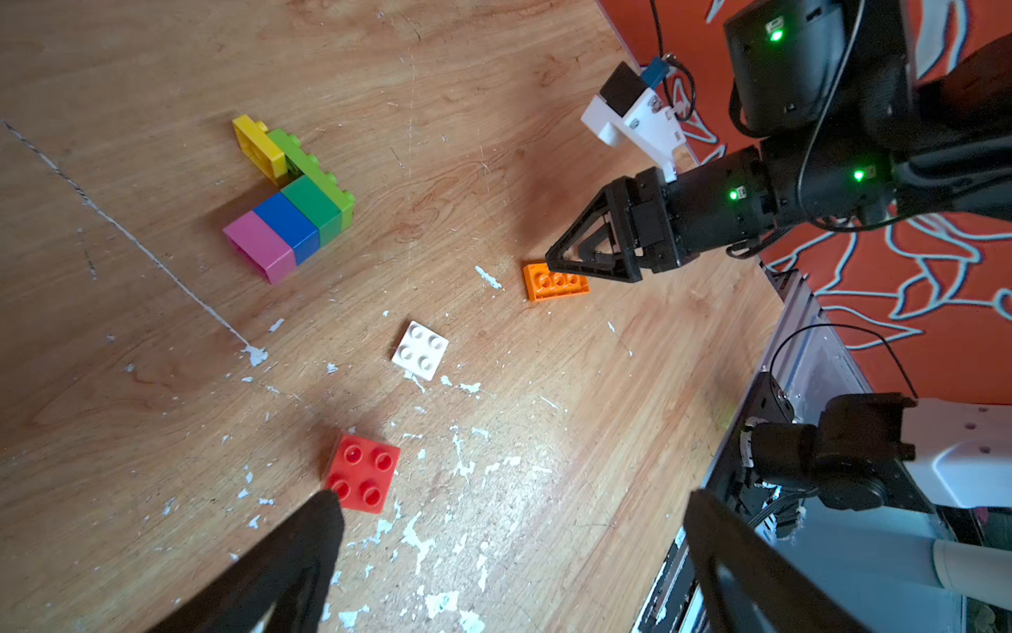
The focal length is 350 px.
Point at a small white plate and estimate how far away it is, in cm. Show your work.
Position in the image: (419, 351)
Opposite edges: (400, 342), (440, 362)
Apparent size = √((440 − 400)² + (362 − 342)²) = 45 px
Physical size ≈ 3.2 cm
Depth = focal length × physical size / apparent size = 350 × 3.2 / 45 = 24.9 cm
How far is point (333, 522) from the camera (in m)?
0.094
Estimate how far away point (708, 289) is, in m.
0.451
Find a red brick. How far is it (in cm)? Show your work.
Position in the image: (362, 472)
Opposite edges: (330, 465), (390, 483)
Apparent size = √((390 − 330)² + (483 − 465)²) = 63 px
Physical size ≈ 3.2 cm
Depth = focal length × physical size / apparent size = 350 × 3.2 / 63 = 17.8 cm
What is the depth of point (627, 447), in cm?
33.7
